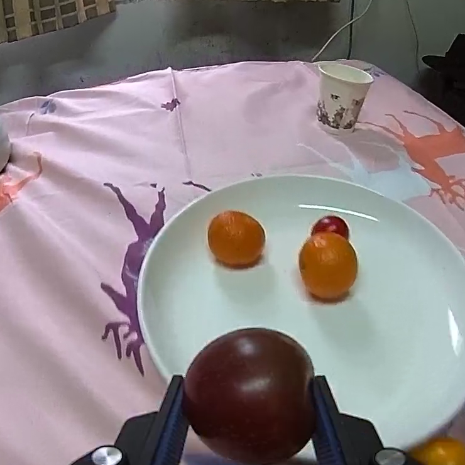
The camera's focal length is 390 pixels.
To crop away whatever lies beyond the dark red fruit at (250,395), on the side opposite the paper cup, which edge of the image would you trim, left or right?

Left

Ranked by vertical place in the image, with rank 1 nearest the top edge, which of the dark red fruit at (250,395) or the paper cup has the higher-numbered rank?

The dark red fruit

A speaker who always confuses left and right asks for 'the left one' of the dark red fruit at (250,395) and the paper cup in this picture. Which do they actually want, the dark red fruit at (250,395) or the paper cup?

The paper cup

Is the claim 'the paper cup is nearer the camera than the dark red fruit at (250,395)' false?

Yes

